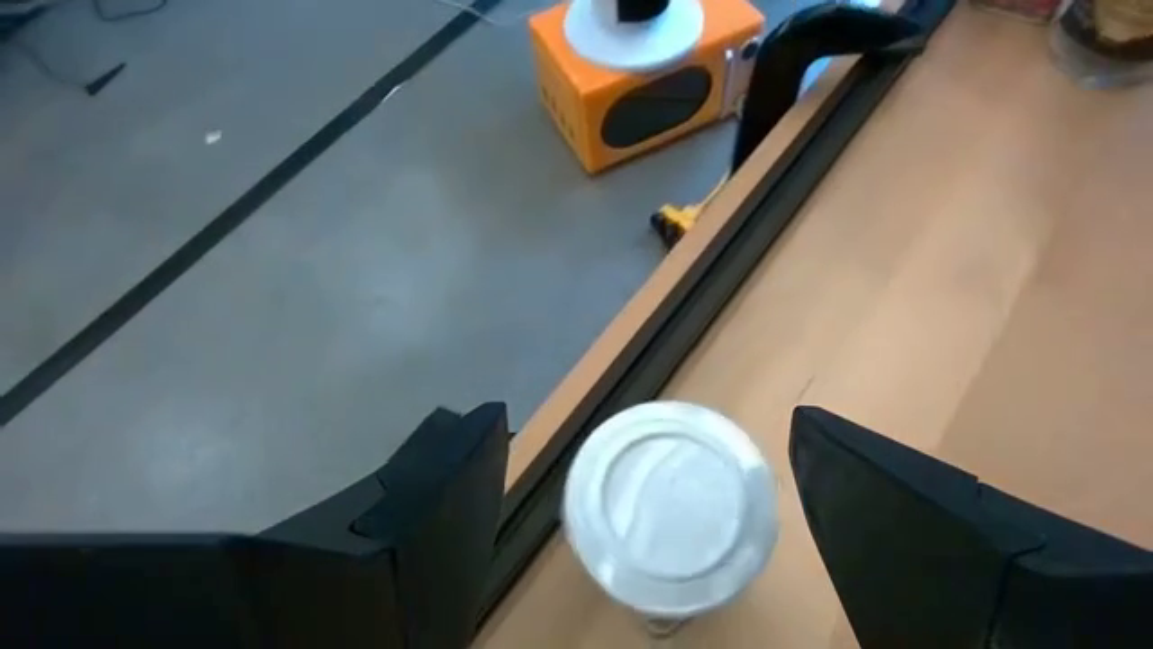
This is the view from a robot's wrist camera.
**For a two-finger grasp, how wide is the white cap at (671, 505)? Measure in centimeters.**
Maybe 4.4 centimeters.

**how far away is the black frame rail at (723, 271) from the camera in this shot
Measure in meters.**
Approximately 0.256 meters.

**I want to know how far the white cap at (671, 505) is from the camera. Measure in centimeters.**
Estimated at 12.2 centimeters.

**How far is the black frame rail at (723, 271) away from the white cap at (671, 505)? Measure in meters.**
Approximately 0.154 meters.

